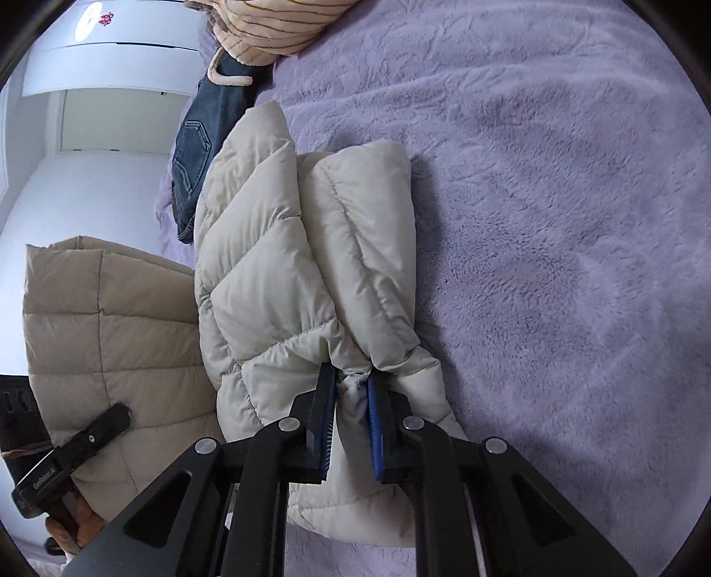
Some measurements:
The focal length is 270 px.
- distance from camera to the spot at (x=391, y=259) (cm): 12
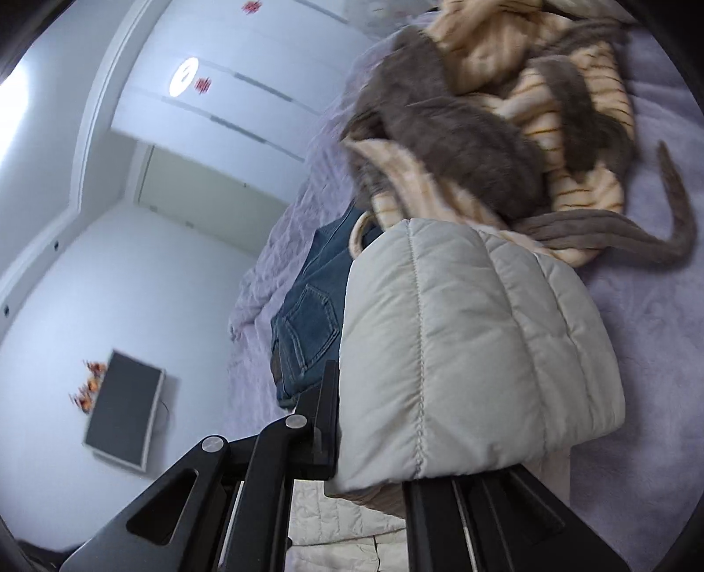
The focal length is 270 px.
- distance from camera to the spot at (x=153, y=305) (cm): 166
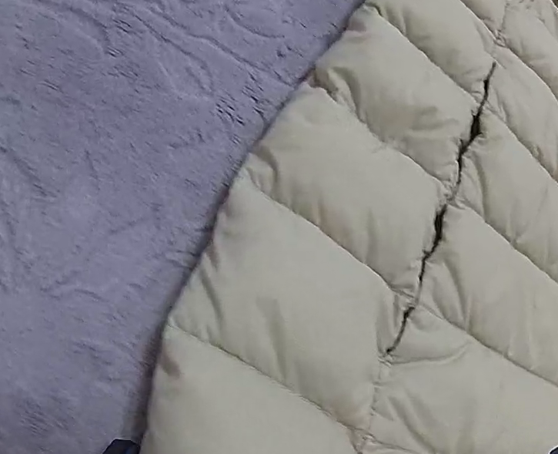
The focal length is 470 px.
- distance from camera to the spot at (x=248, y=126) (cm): 14
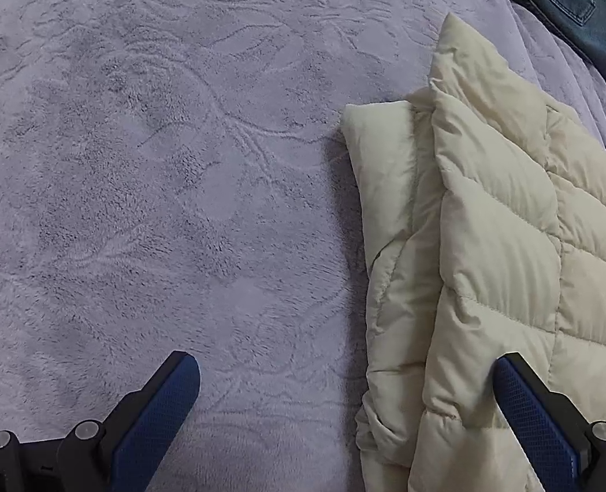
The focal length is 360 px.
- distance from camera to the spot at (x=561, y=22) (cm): 30
